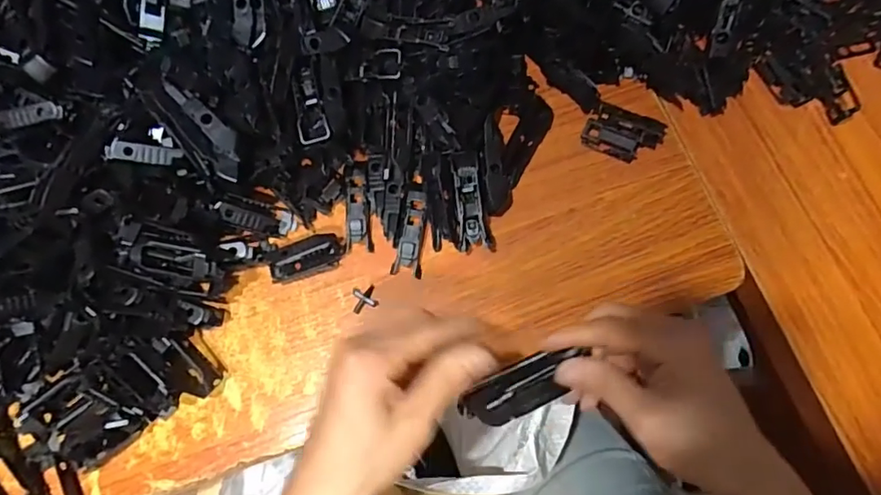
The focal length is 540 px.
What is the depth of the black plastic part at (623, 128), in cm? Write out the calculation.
Endpoints: (590, 115), (662, 143)
Real size ≈ 5.6 cm
Size in the image = √((662 − 590)² + (143 − 115)²) = 77 px
Depth = focal length × real size ÷ size in the image = 540 × 5.6 ÷ 77 = 39.3 cm
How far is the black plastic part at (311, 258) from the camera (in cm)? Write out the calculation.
Endpoints: (269, 271), (344, 246)
Real size ≈ 5.5 cm
Size in the image = √((344 − 269)² + (271 − 246)²) = 79 px
Depth = focal length × real size ÷ size in the image = 540 × 5.5 ÷ 79 = 37.6 cm
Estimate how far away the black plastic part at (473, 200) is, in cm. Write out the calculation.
Endpoints: (469, 152), (475, 246)
Real size ≈ 6.6 cm
Size in the image = √((475 − 469)² + (246 − 152)²) = 94 px
Depth = focal length × real size ÷ size in the image = 540 × 6.6 ÷ 94 = 37.9 cm
